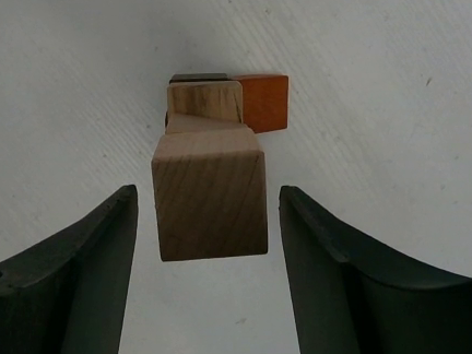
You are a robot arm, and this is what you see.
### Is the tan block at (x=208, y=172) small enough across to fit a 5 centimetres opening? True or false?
true

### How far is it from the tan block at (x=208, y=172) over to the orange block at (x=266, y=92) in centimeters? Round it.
about 12 centimetres

